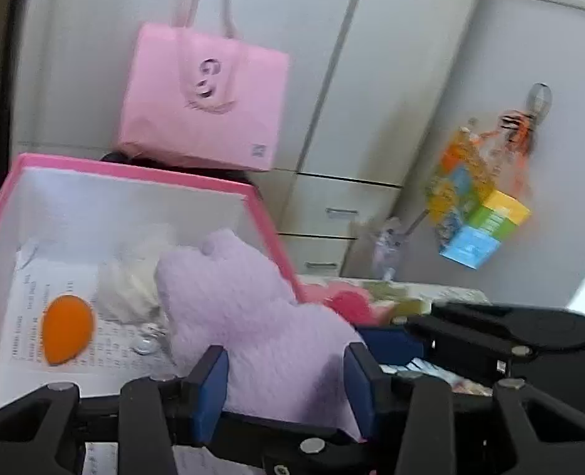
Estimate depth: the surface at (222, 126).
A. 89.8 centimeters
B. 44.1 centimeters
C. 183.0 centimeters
A
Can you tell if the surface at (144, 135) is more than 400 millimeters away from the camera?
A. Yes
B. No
A
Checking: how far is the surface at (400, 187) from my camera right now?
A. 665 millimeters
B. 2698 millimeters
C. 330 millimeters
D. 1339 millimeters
D
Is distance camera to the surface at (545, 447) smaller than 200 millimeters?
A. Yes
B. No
A
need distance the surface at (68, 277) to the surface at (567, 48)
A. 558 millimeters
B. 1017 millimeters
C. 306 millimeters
B
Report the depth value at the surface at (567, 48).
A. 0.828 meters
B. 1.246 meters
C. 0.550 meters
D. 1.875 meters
A
